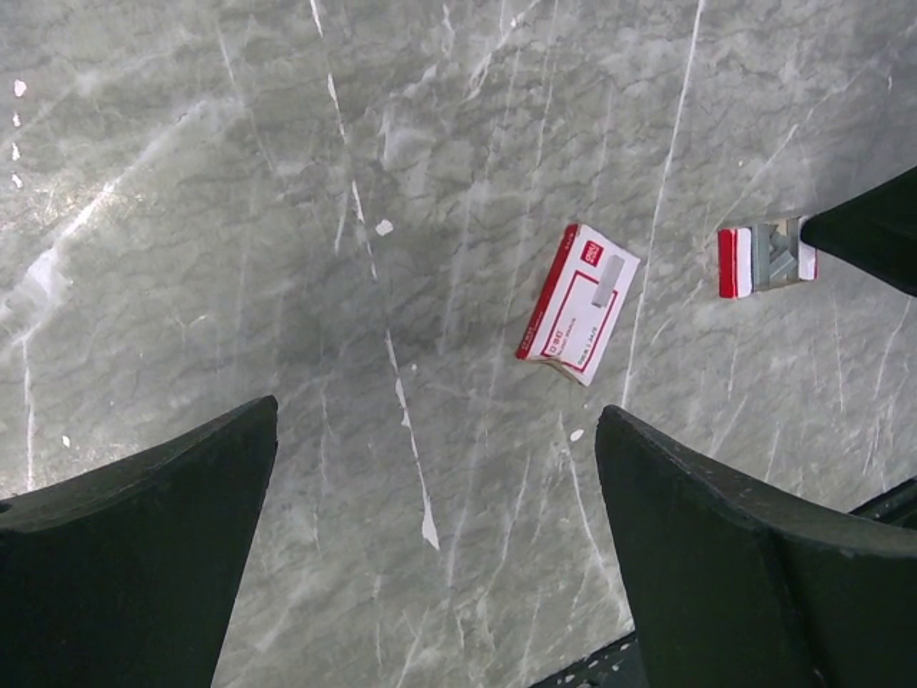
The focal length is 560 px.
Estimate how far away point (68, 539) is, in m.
0.071
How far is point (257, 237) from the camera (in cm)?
21.4
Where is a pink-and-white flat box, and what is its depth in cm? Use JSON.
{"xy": [576, 304], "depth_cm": 26.1}
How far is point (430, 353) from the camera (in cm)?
25.0
